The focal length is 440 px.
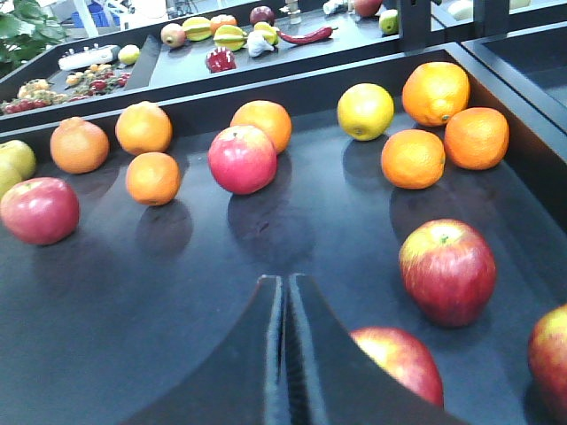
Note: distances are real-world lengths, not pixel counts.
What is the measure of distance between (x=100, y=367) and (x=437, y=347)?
1.009 feet

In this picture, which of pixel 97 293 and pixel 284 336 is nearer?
pixel 284 336

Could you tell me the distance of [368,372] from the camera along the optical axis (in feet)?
0.239

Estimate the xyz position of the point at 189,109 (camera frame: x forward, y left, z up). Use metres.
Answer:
(0.818, 0.173, 0.169)

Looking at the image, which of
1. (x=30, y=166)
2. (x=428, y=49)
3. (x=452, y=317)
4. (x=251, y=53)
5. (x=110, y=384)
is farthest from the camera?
(x=251, y=53)

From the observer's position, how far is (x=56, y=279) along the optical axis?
0.551 metres

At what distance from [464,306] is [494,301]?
0.215 ft

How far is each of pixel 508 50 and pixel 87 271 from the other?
0.731 meters

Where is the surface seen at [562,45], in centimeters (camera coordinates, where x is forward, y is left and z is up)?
(72.8, -46.4, 25.6)

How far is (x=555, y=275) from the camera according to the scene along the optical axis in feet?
1.301

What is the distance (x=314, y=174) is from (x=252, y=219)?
12.2cm

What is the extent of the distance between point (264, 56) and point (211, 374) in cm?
119.5

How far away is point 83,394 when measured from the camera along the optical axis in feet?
1.307

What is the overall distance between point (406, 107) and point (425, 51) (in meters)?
0.150

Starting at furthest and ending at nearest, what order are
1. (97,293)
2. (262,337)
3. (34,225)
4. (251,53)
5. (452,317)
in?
1. (251,53)
2. (34,225)
3. (97,293)
4. (452,317)
5. (262,337)

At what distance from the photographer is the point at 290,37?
46.85 inches

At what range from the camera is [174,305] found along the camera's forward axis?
468 millimetres

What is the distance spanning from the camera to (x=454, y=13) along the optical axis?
92.3 centimetres

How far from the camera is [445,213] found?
1.633 feet

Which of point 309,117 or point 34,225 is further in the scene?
point 309,117

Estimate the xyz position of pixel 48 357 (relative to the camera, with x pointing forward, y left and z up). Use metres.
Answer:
(0.445, 0.235, -0.159)

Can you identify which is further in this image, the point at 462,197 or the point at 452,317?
the point at 462,197

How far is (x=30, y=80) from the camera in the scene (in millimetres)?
1403
